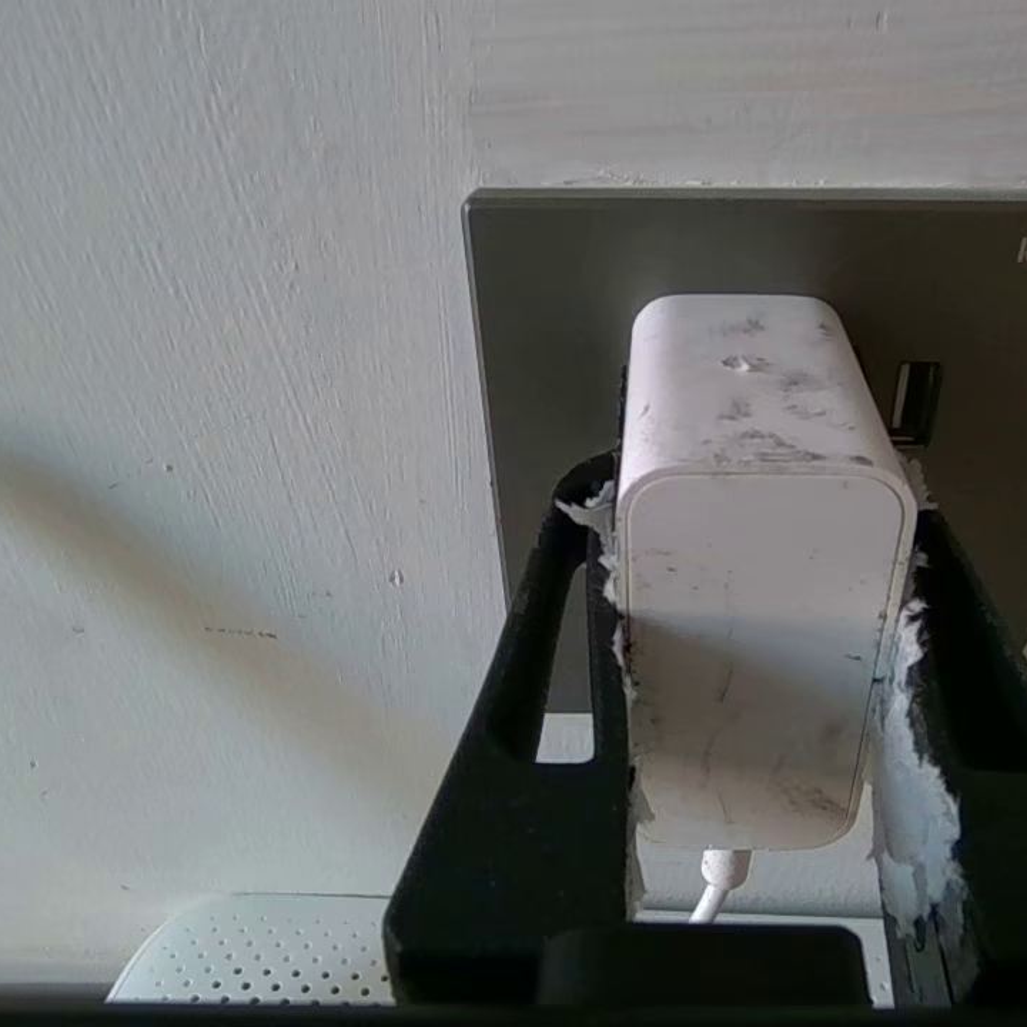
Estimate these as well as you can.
Teleop here, how wide is the white adapter at 765,497 so I can set the jaws (mm)? Leave out the unit.
=> 30
The white adapter at 765,497, length end to end (mm)? Leave out the unit.
=> 73
the dark-grey wall socket at 962,280 vs the white adapter at 765,497, which is further away
=> dark-grey wall socket
